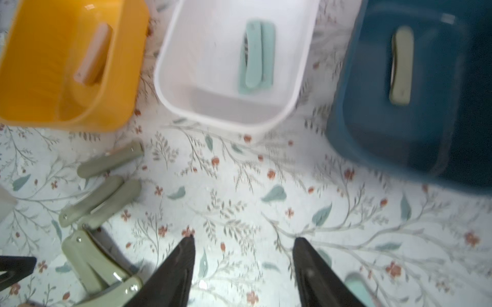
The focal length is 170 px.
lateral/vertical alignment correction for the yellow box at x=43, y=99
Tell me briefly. About 30.7cm to the left and 3.6cm up.
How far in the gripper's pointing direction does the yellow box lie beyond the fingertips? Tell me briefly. Approximately 20.1cm.
